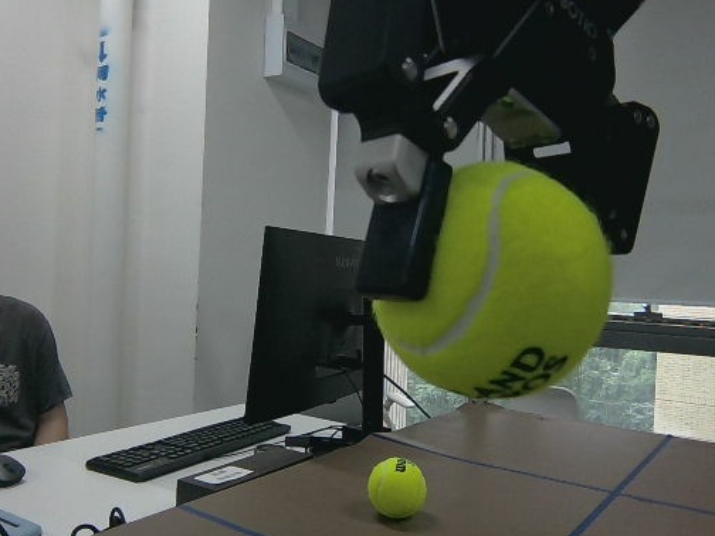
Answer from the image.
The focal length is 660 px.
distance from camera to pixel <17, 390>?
158 cm.
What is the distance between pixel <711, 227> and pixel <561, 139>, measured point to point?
227 cm.
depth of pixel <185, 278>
243 cm.
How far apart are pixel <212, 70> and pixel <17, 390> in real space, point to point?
135 cm.
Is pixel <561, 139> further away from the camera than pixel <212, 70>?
Nope.
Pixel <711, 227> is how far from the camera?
219 cm.
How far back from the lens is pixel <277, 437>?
148 cm.
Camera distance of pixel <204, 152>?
241 cm.
